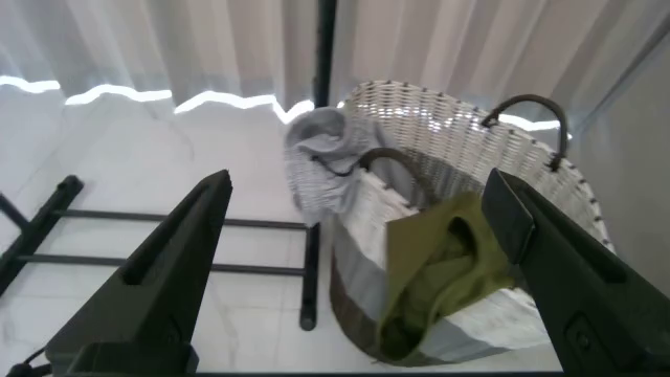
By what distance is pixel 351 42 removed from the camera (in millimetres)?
1177

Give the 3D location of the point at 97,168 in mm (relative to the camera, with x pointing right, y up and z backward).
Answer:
(-720, 66, -1031)

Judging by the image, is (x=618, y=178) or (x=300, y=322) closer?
(x=300, y=322)

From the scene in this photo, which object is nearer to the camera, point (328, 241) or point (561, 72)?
point (328, 241)

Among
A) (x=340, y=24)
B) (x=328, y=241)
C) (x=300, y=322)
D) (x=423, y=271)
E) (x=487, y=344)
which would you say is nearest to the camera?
(x=423, y=271)

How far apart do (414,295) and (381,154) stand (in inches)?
6.91

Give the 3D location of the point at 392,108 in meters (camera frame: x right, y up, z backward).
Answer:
(0.127, 0.173, -0.724)

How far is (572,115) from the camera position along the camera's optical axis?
4.328 feet

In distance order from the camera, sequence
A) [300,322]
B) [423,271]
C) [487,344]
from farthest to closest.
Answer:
1. [300,322]
2. [487,344]
3. [423,271]

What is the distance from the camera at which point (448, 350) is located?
1.805 ft

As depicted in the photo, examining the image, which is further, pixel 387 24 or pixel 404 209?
pixel 387 24

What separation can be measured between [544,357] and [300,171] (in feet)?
2.393

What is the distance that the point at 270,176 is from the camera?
1080 mm

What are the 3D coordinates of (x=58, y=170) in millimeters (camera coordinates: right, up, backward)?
(-830, 59, -1012)

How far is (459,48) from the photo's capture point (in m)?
1.151

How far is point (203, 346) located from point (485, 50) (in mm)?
1248

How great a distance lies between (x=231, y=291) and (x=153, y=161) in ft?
1.743

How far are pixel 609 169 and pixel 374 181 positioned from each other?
39.06 inches

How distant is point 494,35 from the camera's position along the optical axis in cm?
113.7

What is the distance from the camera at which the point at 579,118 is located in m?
1.305

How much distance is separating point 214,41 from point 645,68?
1364 millimetres

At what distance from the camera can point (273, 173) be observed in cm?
109.2

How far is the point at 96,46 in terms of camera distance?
1222mm
